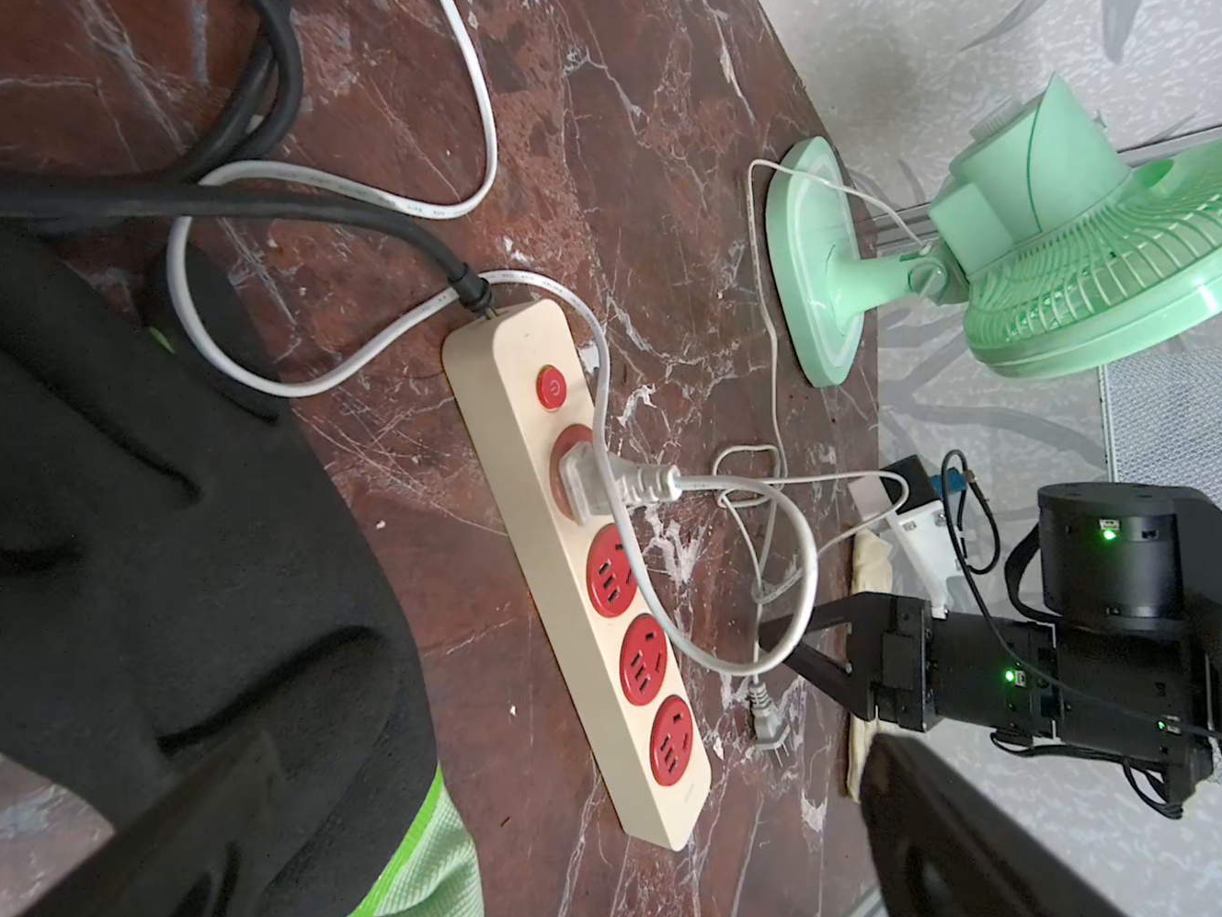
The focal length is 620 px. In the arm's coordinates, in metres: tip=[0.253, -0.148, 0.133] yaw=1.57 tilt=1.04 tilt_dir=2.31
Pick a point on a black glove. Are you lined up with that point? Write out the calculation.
Black glove: pixel (22, 495)
Where the gripper would land, going straight down: (238, 667)
Error right in the picture ≈ -0.050 m
Error up in the picture ≈ 0.042 m
Picture right, in the arm's axes = (cos(yaw), sin(yaw)) = (cos(1.57), sin(1.57)) = (0.001, 1.000)
Picture up, in the arm's axes = (-sin(yaw), cos(yaw)) = (-1.000, 0.001)
Move = error right * picture right + error up * picture up = -0.050 * (0.001, 1.000) + 0.042 * (-1.000, 0.001) = (-0.042, -0.050) m
Goal = tip + move = (0.253, -0.148) + (-0.042, -0.050) = (0.211, -0.198) m
Distance to move = sqrt((-0.042)^2 + (-0.050)^2) = 0.065 m
Lined up (within 0.02 m)? 0.065 >= 0.02, so no
